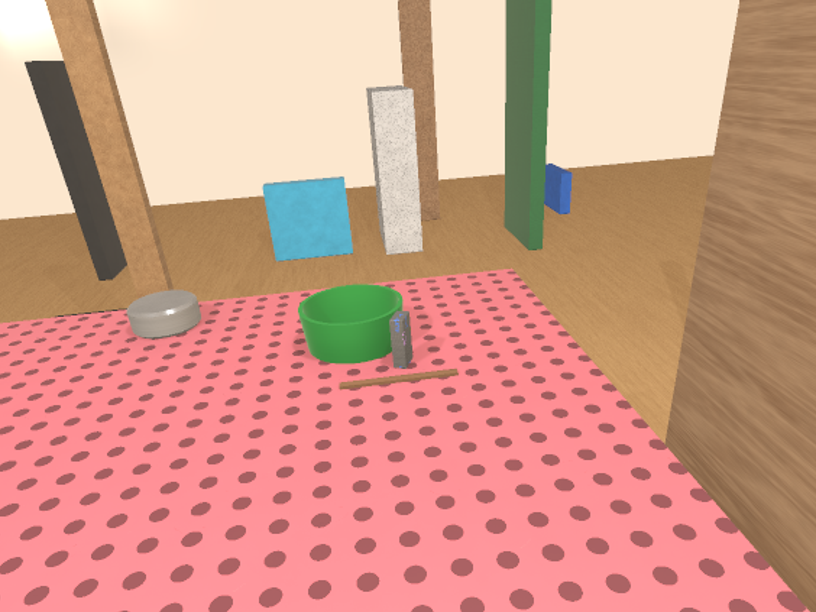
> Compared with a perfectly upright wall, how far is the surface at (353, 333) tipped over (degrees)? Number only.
5
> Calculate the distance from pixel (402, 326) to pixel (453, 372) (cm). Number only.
7.1
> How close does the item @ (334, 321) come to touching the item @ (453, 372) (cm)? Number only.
4.2
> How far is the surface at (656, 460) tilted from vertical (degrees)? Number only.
90
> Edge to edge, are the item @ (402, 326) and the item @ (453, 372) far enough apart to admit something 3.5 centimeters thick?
No.
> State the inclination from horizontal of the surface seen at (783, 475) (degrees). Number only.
90
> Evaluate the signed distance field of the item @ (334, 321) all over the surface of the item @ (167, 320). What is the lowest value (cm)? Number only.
16.5
